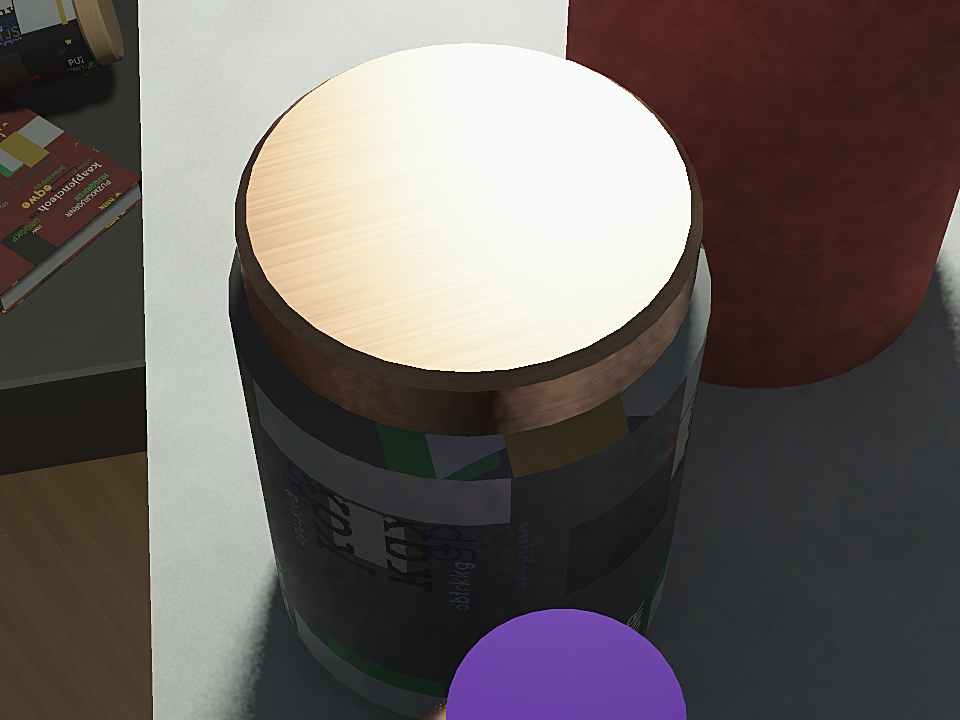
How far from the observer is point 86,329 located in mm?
989

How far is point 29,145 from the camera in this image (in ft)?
3.463

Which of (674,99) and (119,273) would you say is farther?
(119,273)

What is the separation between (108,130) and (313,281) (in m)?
0.878

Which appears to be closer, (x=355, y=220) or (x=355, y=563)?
(x=355, y=220)

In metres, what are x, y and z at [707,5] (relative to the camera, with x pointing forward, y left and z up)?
(0.294, -0.039, 0.061)

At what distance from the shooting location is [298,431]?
25.7cm

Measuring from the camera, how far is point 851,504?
0.354 metres

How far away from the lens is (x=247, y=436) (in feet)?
1.196

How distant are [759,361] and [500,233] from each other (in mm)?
126

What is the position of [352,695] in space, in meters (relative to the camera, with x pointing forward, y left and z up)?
(0.327, 0.025, -0.065)

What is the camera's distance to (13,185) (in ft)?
3.395

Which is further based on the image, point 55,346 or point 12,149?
point 12,149

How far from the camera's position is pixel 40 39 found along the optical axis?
102.3cm

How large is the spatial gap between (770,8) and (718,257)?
65mm

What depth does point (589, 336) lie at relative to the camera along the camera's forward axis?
0.241 metres

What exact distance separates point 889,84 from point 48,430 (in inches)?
26.91

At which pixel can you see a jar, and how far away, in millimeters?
(466, 354), 239 millimeters
